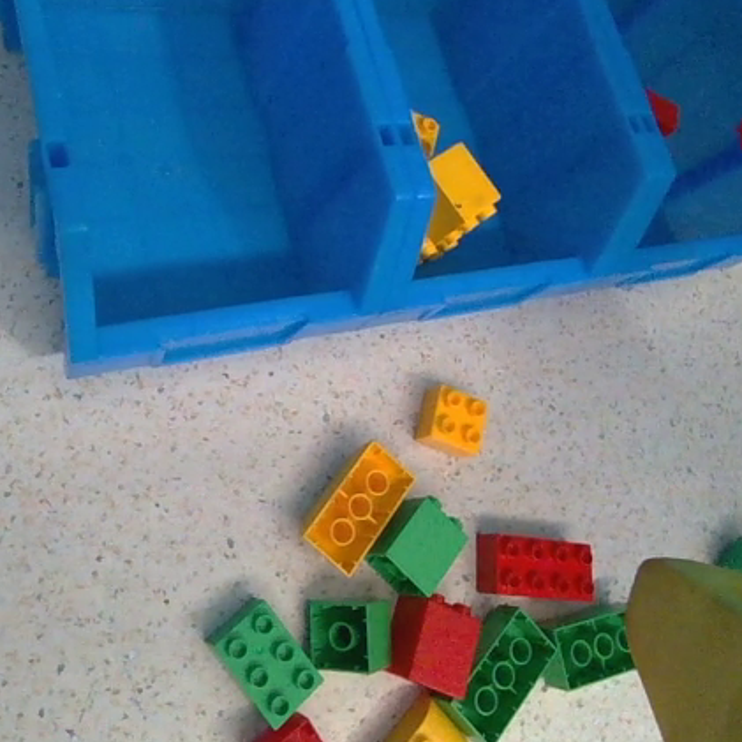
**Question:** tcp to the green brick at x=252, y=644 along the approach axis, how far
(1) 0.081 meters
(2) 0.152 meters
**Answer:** 2

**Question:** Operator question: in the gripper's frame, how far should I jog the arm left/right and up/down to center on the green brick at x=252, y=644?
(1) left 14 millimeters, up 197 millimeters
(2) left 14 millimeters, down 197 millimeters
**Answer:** 2

